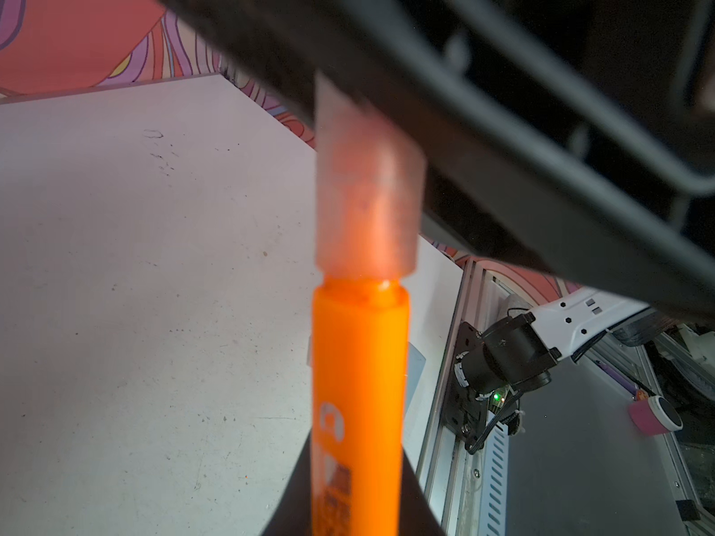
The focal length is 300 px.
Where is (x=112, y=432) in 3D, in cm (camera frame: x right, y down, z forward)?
(-21.8, 13.6, 26.3)

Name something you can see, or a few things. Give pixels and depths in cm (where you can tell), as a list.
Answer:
- cap (364, 194)
- desk (104, 278): 32.8 cm
- orange pen (359, 362)

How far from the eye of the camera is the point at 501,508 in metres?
0.399

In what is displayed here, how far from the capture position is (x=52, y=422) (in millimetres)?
248

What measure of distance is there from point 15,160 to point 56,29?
0.214m

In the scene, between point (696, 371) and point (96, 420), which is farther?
point (696, 371)

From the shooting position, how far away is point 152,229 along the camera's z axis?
1.269 feet

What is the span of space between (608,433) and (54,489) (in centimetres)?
81.2

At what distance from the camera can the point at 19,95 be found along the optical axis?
16.61 inches

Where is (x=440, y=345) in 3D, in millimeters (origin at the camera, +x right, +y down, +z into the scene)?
(141, 122, 516)

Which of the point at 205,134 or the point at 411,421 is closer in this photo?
the point at 411,421

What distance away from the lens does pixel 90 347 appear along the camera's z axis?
288 millimetres

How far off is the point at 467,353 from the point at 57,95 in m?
0.736

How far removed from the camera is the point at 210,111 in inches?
23.01

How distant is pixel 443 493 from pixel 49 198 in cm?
58.2

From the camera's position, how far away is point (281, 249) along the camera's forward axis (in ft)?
1.545

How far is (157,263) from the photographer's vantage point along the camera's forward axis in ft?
1.197
